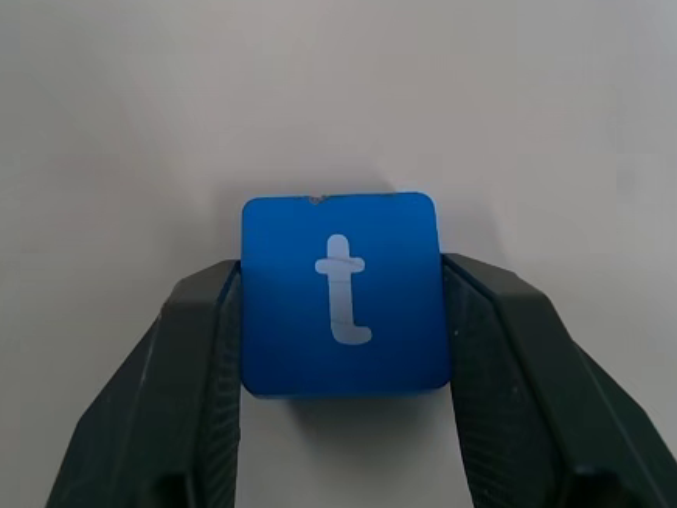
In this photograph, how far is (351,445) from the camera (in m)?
0.11

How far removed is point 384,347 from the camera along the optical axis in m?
0.09

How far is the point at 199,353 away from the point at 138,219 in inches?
2.19

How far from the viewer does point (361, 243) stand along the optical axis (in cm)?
9.8

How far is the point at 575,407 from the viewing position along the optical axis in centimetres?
6.4

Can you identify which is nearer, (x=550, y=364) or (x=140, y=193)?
(x=550, y=364)

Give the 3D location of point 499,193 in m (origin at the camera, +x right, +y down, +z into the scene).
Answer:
(0.031, -0.012, 0.121)

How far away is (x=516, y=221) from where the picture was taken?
0.394 ft

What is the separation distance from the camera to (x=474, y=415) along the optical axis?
8.2 centimetres

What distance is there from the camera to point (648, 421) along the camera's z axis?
0.212 ft

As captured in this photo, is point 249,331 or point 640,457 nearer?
point 640,457

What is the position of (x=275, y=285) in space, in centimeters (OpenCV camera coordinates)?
(-1.0, 0.5, 9.6)

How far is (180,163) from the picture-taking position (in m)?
0.12

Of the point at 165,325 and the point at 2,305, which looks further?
the point at 2,305

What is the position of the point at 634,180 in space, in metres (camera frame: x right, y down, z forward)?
(0.058, -0.015, 0.123)

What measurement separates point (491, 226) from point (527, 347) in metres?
0.05

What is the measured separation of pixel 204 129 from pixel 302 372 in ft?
0.19

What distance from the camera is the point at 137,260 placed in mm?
114

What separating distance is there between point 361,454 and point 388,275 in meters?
0.03

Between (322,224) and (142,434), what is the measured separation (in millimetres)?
47
